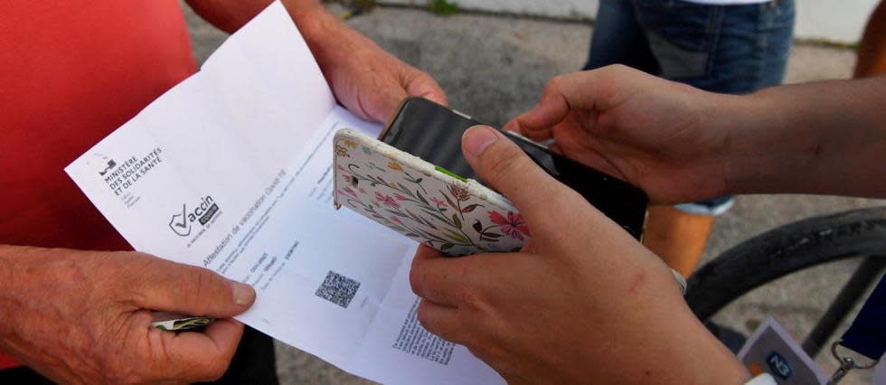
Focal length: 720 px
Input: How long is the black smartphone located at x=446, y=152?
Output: 147mm
